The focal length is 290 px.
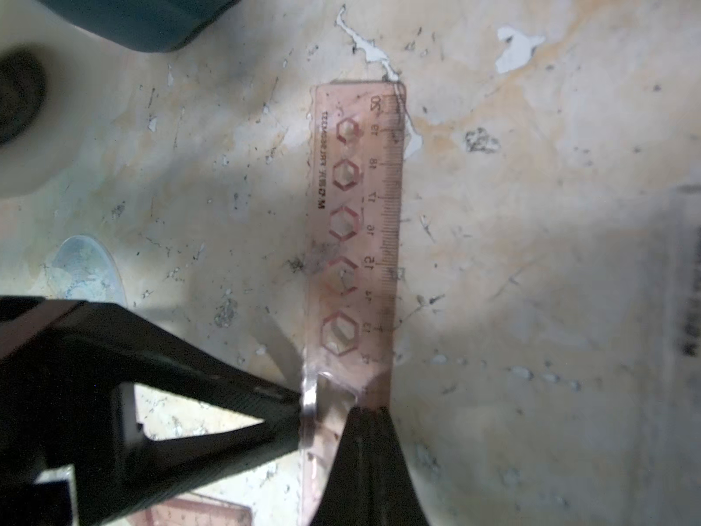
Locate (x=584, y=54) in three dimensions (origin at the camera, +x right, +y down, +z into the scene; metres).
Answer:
(0.057, -0.047, 0.067)

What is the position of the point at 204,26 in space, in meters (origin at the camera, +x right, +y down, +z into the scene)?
(-0.063, -0.095, 0.128)

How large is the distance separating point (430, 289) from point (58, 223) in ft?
0.795

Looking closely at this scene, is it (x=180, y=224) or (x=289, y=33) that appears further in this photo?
(x=180, y=224)

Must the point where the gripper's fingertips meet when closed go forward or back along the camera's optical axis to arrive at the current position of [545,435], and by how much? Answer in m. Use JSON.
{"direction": "back", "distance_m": 0.021}

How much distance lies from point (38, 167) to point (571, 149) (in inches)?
11.95

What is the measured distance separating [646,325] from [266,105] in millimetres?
132

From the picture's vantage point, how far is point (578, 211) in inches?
2.74

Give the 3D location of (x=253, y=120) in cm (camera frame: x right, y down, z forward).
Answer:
(-3.8, -5.3, 11.7)

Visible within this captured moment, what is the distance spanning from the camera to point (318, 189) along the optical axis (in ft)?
0.342

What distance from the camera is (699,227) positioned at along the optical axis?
60mm

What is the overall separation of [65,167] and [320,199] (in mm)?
191

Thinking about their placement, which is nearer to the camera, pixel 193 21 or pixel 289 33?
pixel 289 33

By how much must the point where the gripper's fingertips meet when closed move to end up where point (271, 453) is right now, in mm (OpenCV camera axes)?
(-31, 8, 1)

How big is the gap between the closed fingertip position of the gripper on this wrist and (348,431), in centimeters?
1.6

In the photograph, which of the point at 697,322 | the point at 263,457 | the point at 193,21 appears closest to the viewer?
the point at 697,322

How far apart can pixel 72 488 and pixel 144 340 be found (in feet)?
0.143

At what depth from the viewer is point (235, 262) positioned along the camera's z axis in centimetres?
12.5

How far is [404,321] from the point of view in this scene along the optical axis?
9.1cm

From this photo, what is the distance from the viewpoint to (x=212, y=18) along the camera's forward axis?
12.6 centimetres

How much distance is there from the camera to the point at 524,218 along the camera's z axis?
0.247 ft

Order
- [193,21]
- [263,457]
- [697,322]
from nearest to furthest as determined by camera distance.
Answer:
[697,322]
[263,457]
[193,21]

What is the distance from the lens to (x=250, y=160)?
0.119 metres

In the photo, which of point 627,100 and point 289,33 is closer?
point 627,100

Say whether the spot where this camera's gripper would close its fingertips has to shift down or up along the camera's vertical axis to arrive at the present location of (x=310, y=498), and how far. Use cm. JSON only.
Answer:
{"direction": "down", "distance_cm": 3.2}

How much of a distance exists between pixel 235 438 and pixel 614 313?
0.359 feet

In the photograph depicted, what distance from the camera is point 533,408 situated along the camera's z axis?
7.6 centimetres
